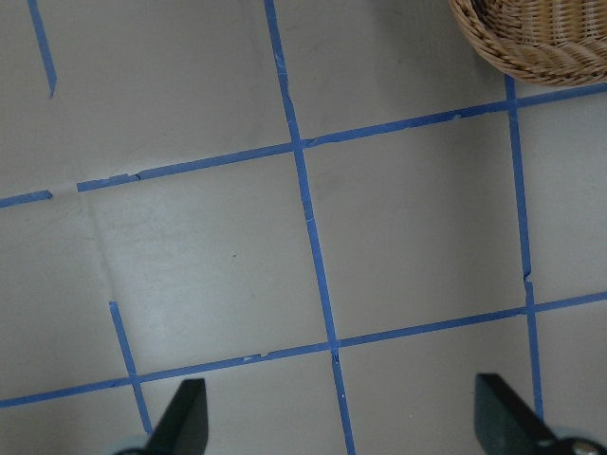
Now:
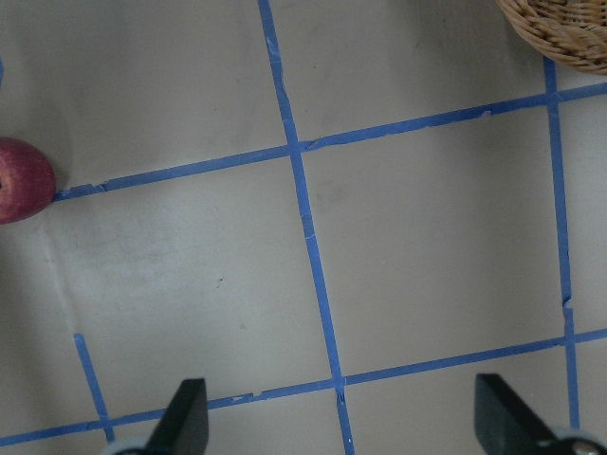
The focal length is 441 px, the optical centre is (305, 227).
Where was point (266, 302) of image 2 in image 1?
[272, 275]
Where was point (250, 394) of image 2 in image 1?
[258, 355]
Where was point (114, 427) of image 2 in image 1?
[141, 384]
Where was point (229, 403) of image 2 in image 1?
[240, 362]
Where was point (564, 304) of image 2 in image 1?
[525, 278]
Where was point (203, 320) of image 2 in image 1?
[219, 290]
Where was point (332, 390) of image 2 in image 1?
[328, 351]
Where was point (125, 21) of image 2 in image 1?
[159, 39]
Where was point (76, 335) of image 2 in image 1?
[111, 302]
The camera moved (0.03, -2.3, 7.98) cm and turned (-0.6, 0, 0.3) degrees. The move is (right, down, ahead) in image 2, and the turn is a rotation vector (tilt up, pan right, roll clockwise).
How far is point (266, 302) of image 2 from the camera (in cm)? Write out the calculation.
Match in image 1: (272, 275)
Lens distortion: small
Corrected for the turn = (272, 275) rotated by (0.6, 0, -0.3) degrees = (272, 271)
Disparity in y = 271 - 302 = -31 px
Pixels from centre = 271 - 227 = 44 px
Depth = (focal length · move down - pixels from centre · move ahead) / disparity = (441 · (-2.3) - 44 · 7.98) / (-31) = (-1014.3 - 351.12) / (-31) = -1365.42 / (-31) = 44.0 cm
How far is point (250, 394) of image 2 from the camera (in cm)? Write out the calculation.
Match in image 1: (258, 355)
Lens distortion: small
Corrected for the turn = (258, 355) rotated by (0.6, 0, -0.3) degrees = (259, 350)
Disparity in y = 350 - 394 = -44 px
Pixels from centre = 350 - 227 = 123 px
Depth = (focal length · move down - pixels from centre · move ahead) / disparity = (441 · (-2.3) - 123 · 7.98) / (-44) = (-1014.3 - 981.54) / (-44) = -1995.84 / (-44) = 45.4 cm
